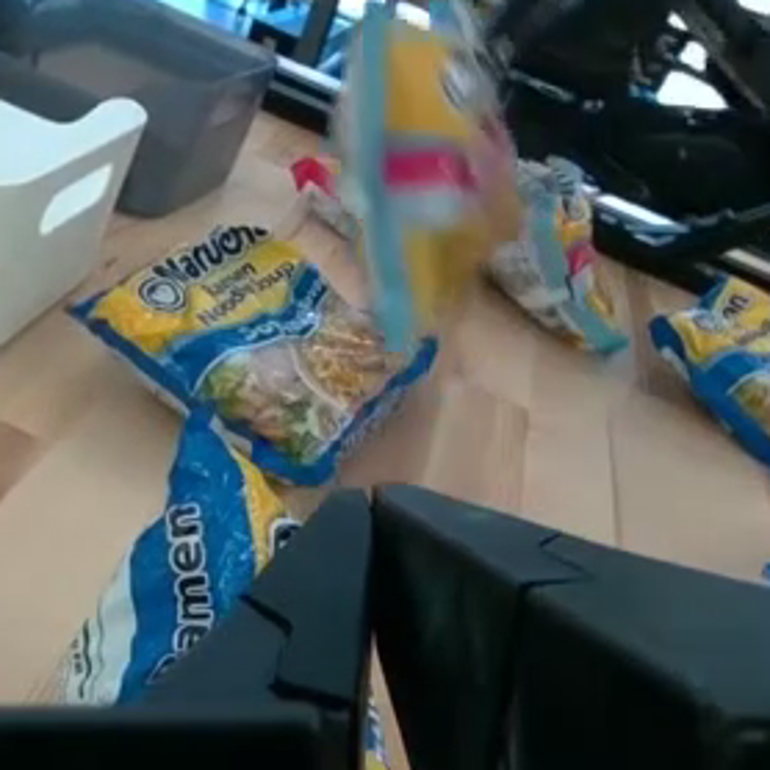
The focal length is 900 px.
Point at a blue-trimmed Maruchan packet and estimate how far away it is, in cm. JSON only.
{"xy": [228, 322], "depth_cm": 36.7}
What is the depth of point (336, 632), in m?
0.068
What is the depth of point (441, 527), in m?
0.083
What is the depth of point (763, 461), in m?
0.509
